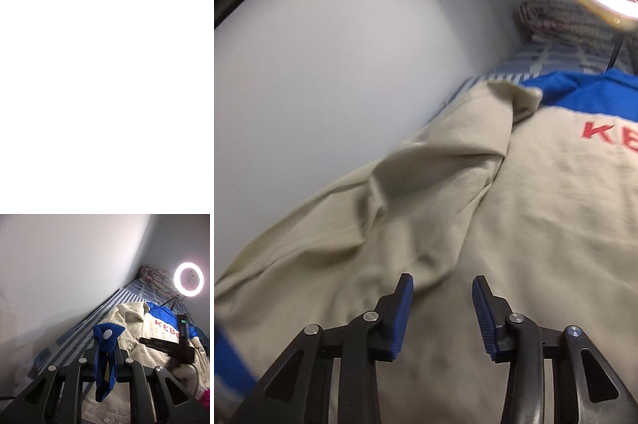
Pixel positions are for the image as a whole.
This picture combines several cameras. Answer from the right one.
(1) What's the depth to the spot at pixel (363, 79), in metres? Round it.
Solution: Approx. 0.26 m
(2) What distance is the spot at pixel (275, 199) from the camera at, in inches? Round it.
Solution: Approx. 8 in
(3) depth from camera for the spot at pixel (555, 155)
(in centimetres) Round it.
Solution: Approx. 16 cm
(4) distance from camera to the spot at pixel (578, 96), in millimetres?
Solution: Approx. 209 mm
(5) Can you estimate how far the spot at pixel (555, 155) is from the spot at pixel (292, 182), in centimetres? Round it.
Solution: Approx. 31 cm
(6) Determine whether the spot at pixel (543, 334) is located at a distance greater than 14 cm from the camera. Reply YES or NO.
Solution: NO
